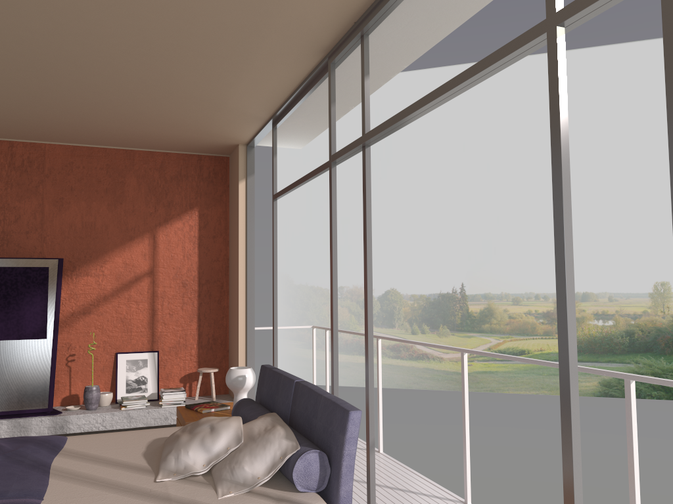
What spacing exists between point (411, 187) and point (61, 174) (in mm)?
17898

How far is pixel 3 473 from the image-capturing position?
2863mm

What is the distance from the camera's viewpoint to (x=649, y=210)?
805 inches

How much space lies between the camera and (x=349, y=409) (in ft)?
8.67

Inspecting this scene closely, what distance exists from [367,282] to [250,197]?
3.34 m

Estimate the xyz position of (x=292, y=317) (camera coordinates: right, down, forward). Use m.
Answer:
(-1.84, 2.78, 24.49)

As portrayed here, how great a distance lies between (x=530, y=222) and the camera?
21.7 m

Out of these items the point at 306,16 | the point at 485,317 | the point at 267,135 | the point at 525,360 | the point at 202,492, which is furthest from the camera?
the point at 485,317

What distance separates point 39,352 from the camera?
19.2 feet

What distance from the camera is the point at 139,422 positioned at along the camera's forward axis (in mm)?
6028

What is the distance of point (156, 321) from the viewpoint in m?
6.70

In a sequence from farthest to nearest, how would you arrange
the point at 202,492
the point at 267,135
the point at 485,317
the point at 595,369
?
1. the point at 485,317
2. the point at 267,135
3. the point at 595,369
4. the point at 202,492

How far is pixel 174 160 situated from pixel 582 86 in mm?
18864

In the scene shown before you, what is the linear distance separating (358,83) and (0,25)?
2519 millimetres

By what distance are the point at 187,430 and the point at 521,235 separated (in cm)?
2013

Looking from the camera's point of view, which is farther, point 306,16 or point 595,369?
point 306,16

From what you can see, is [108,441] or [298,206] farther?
[298,206]

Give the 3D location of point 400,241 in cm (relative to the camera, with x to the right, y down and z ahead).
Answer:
(255, -43, 2323)

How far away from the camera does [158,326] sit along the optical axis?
671cm

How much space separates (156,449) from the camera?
11.1 feet

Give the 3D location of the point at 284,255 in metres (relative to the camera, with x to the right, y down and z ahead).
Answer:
(-2.22, 0.15, 24.79)

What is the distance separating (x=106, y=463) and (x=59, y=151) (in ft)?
14.6

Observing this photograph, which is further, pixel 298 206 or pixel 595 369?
pixel 298 206
